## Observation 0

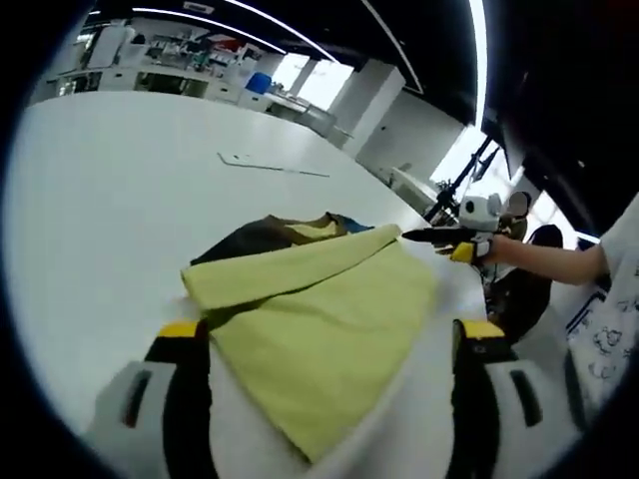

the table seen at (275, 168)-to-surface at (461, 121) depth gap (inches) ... 132
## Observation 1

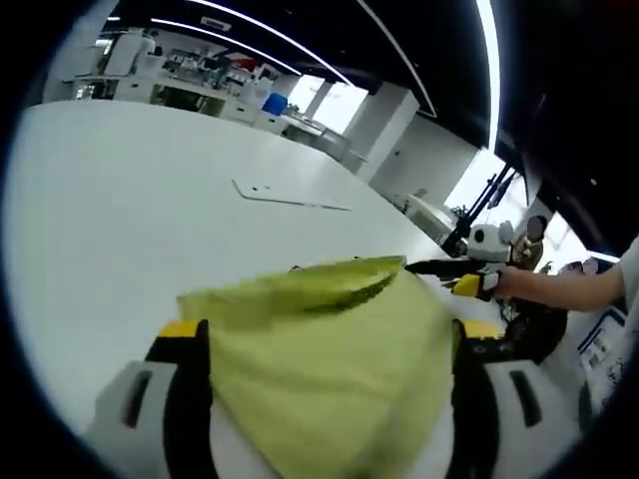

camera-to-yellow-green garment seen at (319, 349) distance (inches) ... 6
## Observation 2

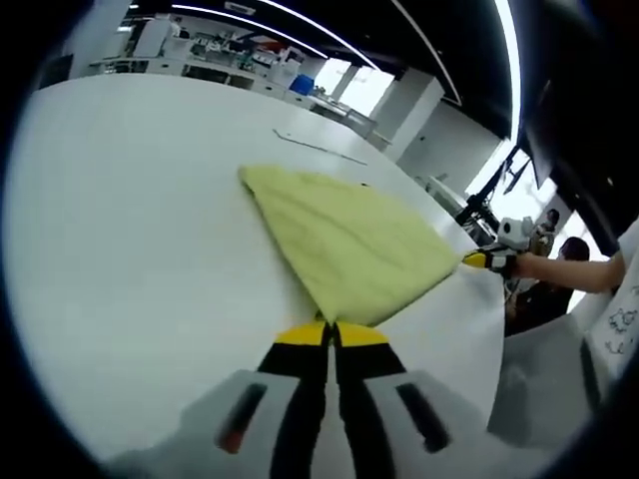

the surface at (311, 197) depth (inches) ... 10
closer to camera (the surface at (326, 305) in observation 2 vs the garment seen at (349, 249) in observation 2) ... surface at (326, 305) in observation 2
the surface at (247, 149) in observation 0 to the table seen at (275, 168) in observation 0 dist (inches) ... 3
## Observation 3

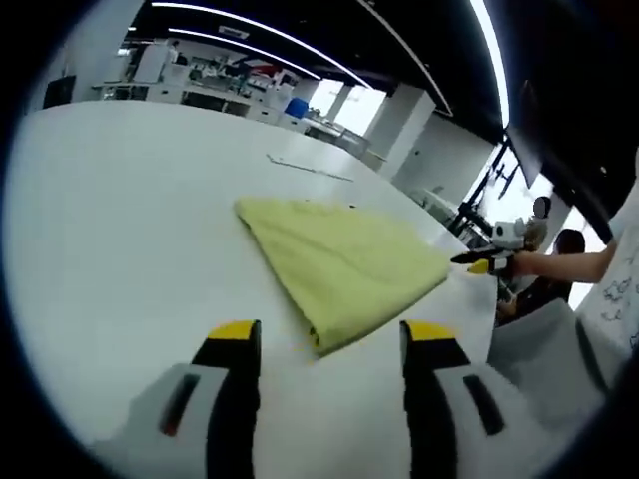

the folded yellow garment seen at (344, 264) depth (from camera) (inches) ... 10
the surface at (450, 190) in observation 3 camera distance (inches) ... 172
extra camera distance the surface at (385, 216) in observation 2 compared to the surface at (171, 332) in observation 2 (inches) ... 10
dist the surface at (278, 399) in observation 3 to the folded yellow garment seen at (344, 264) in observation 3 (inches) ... 7
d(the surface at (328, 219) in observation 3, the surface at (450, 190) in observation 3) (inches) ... 201
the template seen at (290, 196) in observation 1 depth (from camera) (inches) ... 15
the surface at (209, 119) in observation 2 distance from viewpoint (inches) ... 12
